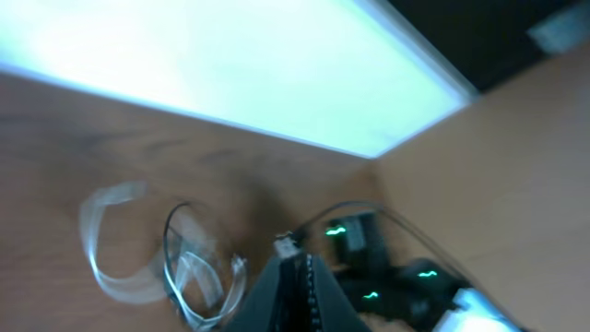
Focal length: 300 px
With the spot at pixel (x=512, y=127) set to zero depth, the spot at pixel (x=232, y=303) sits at -13.0in.
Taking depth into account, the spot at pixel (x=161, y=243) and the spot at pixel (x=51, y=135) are 8.7in apart.
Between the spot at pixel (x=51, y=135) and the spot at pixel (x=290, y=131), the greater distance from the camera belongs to the spot at pixel (x=290, y=131).
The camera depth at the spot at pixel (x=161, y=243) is 18.0in.
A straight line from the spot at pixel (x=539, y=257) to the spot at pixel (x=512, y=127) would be 13.6in long.
